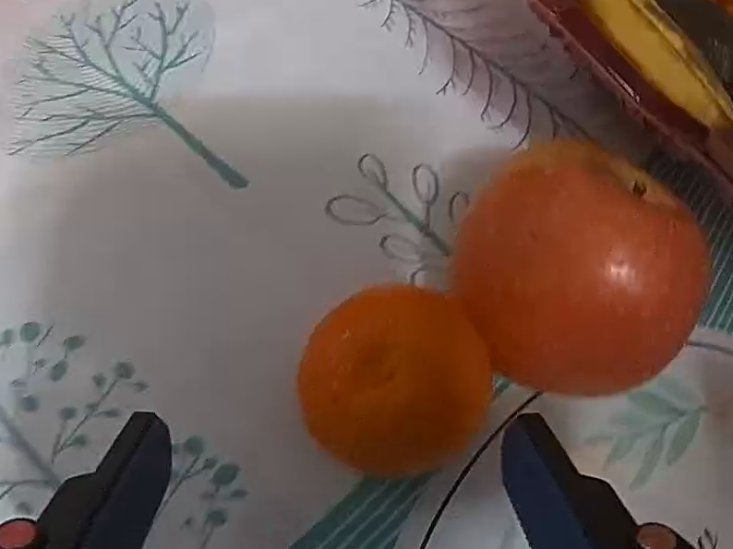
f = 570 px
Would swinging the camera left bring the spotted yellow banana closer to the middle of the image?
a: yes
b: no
b
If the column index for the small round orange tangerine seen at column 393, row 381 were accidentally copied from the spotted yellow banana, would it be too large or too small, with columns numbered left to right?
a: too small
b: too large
b
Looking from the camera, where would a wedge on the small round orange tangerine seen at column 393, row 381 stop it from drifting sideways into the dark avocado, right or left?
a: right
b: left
a
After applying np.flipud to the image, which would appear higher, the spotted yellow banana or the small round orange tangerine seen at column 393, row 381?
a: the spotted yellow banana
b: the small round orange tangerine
b
